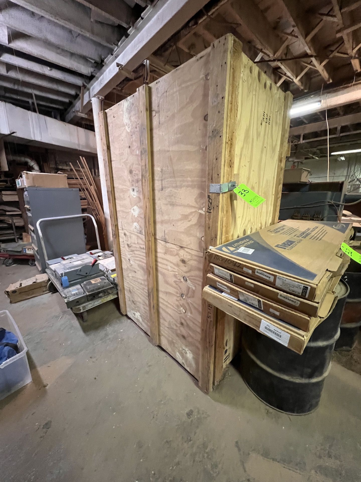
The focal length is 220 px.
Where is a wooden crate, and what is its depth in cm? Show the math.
Position in the image: (180, 201)
Edges: (168, 350), (216, 42)
Apparent span = sqrt((216 - 168)^2 + (350 - 42)^2) = 312 px
True span ≈ 220.8 cm
Distance = focal length * true span / apparent span = 220 * 220.8 / 312 = 155.7 cm
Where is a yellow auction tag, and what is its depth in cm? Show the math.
Position in the image: (249, 195)
Edges: (235, 187), (261, 203)
Apparent span = sqrt((261 - 235)^2 + (203 - 187)^2) = 31 px
True span ≈ 17.0 cm
Distance = focal length * true span / apparent span = 220 * 17.0 / 31 = 120.6 cm
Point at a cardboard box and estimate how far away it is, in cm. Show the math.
Position in the image: (289, 257)
Edges: (207, 257), (347, 257)
Apparent span = 347 - 207 = 140 px
True span ≈ 72.3 cm
Distance = focal length * true span / apparent span = 220 * 72.3 / 140 = 113.6 cm
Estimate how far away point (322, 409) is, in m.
1.619
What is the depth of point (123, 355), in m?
2.050
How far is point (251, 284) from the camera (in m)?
1.038
